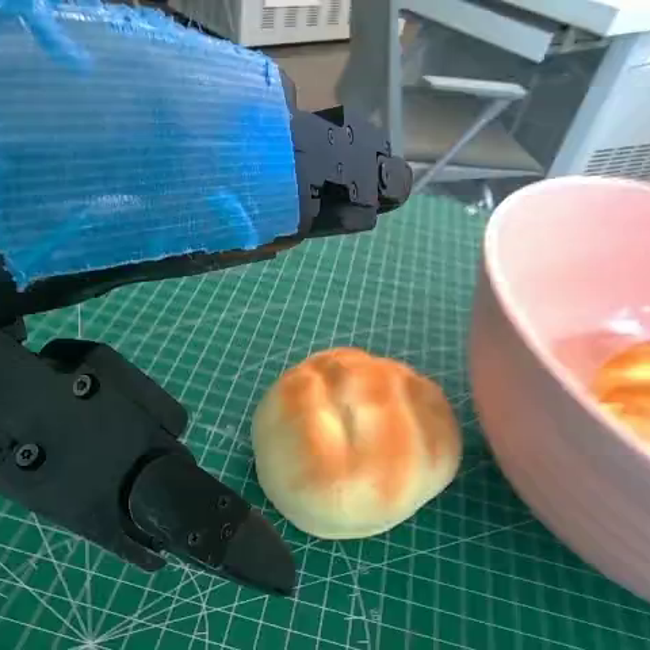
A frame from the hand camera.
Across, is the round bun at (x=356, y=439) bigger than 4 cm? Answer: yes
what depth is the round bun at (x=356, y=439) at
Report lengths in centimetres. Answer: I'd estimate 17.6 cm.
